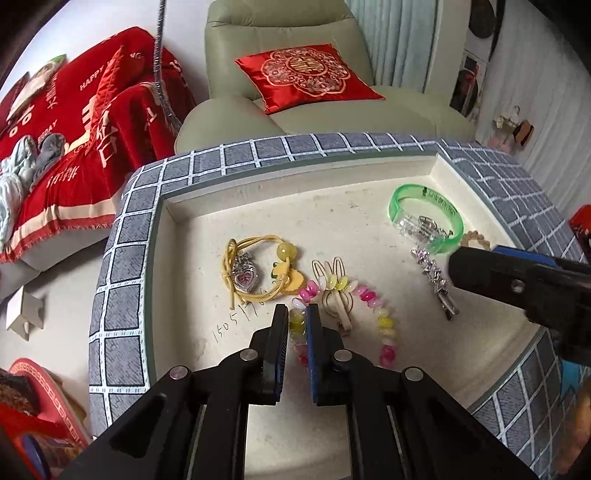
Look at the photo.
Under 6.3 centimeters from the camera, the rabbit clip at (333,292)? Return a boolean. false
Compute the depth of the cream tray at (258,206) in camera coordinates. 19.3 centimeters.
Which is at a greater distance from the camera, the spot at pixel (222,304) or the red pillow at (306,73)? The red pillow at (306,73) is further away.
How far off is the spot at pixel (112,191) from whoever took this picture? The camera is 49.1 centimeters from the spot at pixel (112,191).
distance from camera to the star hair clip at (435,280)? It's 14.8 centimeters away.
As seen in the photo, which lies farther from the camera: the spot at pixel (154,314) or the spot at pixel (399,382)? The spot at pixel (154,314) is the farther one.
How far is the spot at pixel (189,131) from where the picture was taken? It's 43.7 centimeters away.
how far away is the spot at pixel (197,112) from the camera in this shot 49.3 centimeters or so.
